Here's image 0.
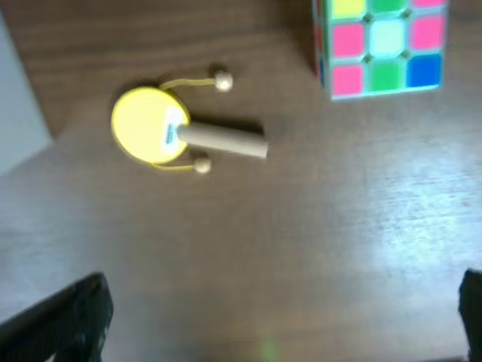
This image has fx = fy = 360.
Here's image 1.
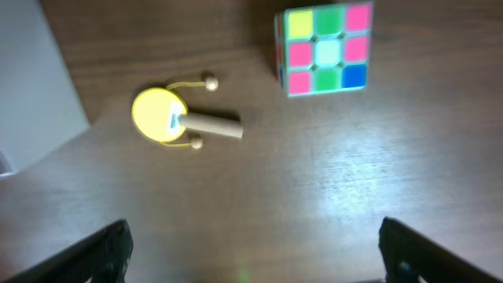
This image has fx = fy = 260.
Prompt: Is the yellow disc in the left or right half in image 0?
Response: left

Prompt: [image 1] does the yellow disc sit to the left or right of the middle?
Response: left

